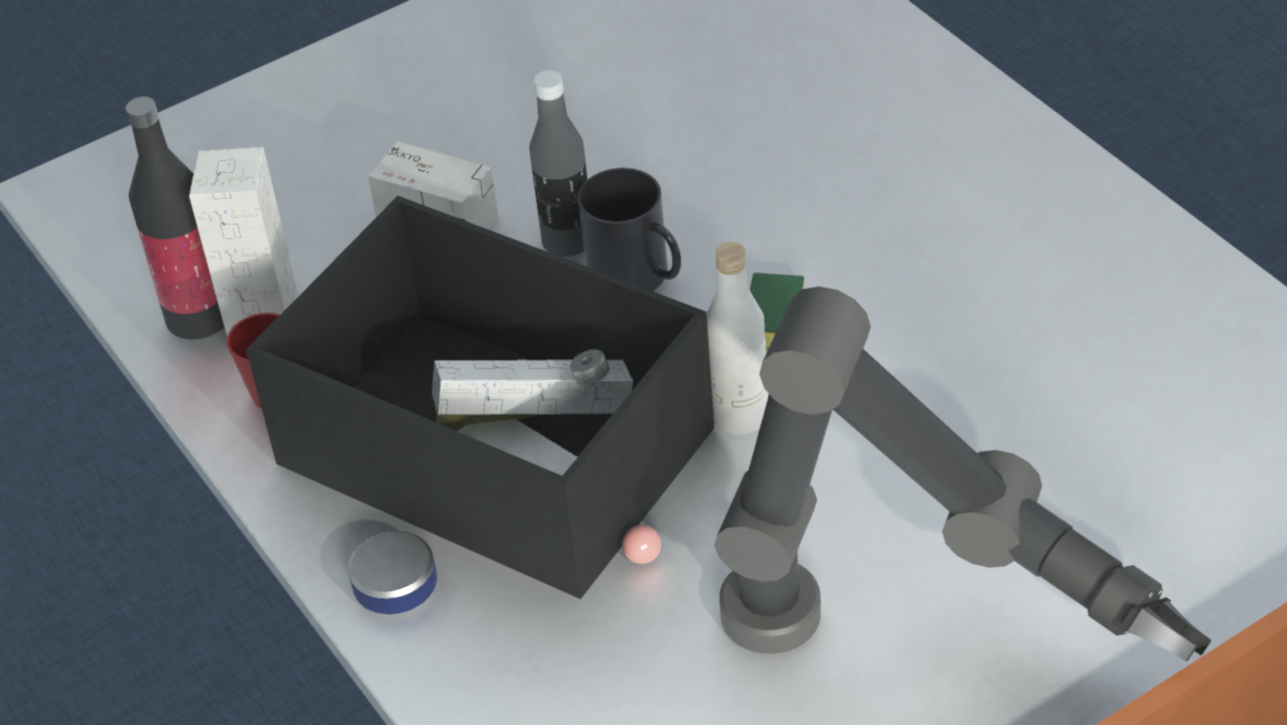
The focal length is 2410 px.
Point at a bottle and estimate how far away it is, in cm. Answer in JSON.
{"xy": [557, 168], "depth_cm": 262.1}
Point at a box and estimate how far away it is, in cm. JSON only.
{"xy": [242, 233], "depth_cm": 254.1}
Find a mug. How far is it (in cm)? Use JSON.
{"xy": [626, 227], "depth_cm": 258.4}
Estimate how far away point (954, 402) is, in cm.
251.5
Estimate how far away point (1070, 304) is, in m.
2.604
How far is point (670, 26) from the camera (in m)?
2.997
